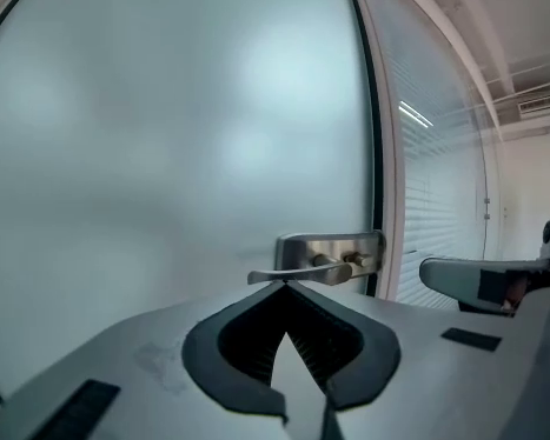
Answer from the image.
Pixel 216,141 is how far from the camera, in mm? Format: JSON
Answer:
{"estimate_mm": 185}
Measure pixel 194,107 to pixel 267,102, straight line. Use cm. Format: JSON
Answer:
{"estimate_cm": 9.3}
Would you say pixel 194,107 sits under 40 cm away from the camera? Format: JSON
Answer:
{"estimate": true}
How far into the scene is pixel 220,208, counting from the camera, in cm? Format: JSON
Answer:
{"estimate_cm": 19.7}
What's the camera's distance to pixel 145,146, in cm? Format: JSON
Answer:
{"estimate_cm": 15.8}
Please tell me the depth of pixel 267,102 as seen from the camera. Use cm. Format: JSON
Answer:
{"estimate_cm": 20.1}
